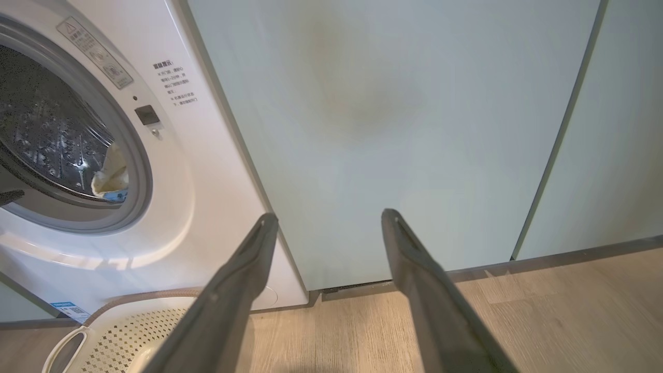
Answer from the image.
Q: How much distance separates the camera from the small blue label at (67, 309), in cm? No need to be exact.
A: 56 centimetres
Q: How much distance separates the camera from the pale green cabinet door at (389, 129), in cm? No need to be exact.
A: 31 centimetres
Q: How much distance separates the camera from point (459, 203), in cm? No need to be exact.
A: 39 centimetres
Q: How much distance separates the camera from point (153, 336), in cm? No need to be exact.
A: 55 centimetres
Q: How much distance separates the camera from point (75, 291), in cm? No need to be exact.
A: 51 centimetres
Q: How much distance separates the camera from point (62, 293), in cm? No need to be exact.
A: 51 centimetres
